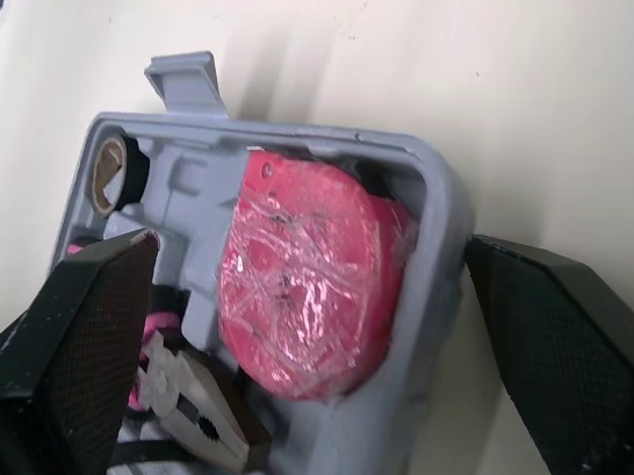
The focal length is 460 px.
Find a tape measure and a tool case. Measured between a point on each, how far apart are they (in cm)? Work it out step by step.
Tape measure: at (308, 280), depth ≈ 10.0 cm
Tool case: at (436, 236), depth ≈ 8.2 cm
Difference across the image ≈ 2.4 cm
Depth difference = 10.0 − 8.2 = 1.8 cm
Total distance = √(difference across the image² + depth difference²) = √(2.4² + 1.8²) = 3.0 cm
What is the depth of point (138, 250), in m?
0.09
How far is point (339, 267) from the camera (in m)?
0.09
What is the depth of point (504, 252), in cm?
8.1
